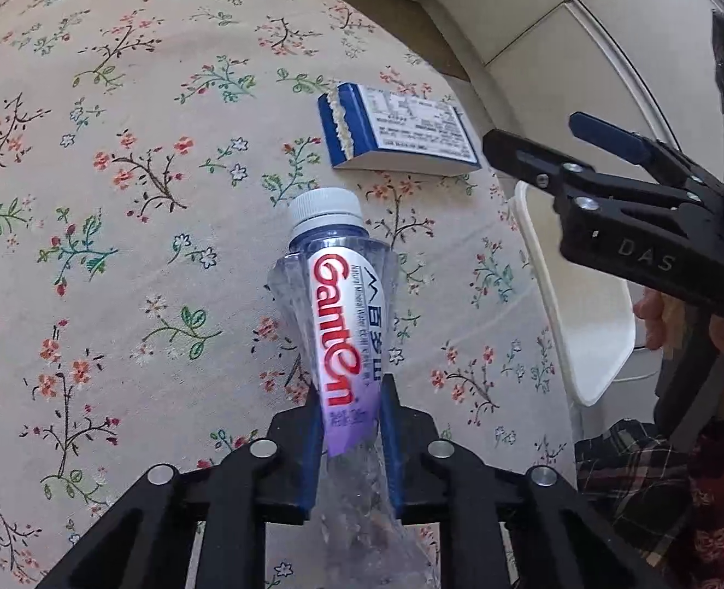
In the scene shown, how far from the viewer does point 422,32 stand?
2.380 ft

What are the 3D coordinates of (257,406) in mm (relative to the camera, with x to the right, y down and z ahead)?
(-45, 48, 134)

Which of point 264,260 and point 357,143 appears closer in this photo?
point 264,260

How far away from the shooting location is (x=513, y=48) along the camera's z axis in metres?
0.572

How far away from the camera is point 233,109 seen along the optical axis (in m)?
0.158

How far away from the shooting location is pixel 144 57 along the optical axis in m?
0.133

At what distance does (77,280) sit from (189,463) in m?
0.093

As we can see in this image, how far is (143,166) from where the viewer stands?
13.1cm

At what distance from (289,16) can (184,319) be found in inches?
9.44

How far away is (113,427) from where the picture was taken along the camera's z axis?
0.103 metres

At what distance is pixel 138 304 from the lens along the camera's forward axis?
0.120 metres

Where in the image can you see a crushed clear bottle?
(349, 339)

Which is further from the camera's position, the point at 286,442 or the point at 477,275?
the point at 477,275

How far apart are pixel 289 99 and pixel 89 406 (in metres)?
0.193

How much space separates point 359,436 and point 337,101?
0.179 meters

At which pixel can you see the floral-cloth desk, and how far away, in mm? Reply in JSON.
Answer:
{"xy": [82, 219], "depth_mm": 112}

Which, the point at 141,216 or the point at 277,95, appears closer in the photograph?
the point at 141,216

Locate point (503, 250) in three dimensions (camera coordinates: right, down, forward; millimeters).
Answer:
(102, -32, 228)

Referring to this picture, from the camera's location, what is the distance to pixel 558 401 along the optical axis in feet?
0.744
